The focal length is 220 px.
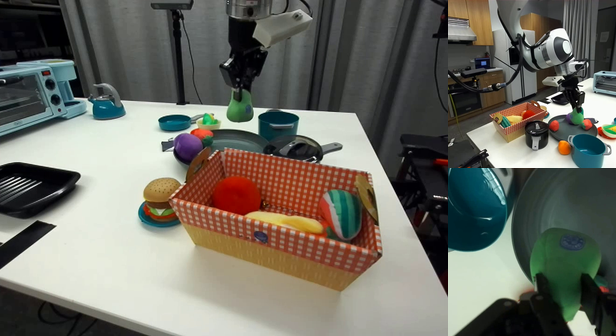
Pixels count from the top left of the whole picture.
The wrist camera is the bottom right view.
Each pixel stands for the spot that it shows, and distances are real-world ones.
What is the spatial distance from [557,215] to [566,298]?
17.0 cm

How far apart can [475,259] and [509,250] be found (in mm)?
66

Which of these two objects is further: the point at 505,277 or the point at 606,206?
the point at 505,277

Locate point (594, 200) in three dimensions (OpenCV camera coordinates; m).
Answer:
(0.079, -0.067, 0.290)

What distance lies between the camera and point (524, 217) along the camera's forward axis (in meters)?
0.29

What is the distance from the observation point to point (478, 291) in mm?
409

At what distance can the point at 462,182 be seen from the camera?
0.30m

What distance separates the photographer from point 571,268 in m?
0.17

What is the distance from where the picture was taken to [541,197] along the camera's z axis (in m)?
0.29

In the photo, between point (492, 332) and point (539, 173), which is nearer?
point (492, 332)

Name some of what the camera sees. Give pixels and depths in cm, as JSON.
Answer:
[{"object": "plate", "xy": [612, 211], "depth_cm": 29.5}, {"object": "pear", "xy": [564, 259], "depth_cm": 17.0}]

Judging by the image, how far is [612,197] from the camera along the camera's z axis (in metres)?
0.28

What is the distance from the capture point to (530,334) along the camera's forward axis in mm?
121

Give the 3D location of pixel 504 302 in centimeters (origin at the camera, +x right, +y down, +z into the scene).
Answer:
(-1.5, 2.7, 11.8)

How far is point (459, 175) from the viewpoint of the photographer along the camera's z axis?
11.63 inches

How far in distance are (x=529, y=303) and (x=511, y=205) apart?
6.15 inches

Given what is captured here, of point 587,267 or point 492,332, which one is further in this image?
point 587,267

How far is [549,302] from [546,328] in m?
0.03
